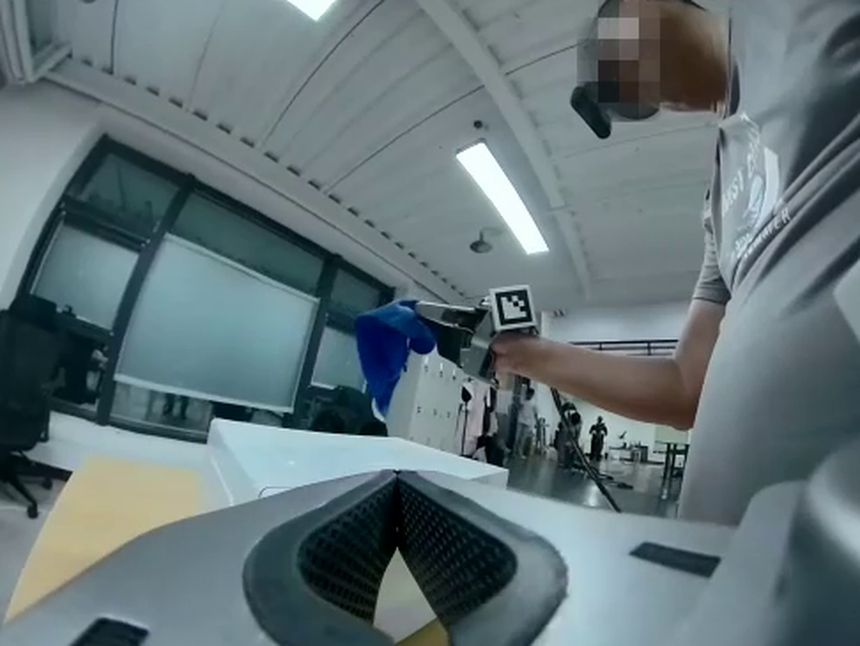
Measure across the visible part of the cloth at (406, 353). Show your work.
Actual size ≈ 12.9 cm
Edge pixels: (363, 368), (434, 344)
Apparent size = √((434 − 363)² + (368 − 344)²) = 75 px
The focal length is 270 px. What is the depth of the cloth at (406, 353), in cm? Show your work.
Distance = focal length × actual size ÷ apparent size = 270 × 12.9 ÷ 75 = 46.4 cm
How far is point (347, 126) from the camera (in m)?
1.69
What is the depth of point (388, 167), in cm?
204.6
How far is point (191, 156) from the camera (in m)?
1.67
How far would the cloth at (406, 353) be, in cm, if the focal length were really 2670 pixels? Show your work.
Distance = focal length × actual size ÷ apparent size = 2670 × 12.9 ÷ 75 = 459.2 cm
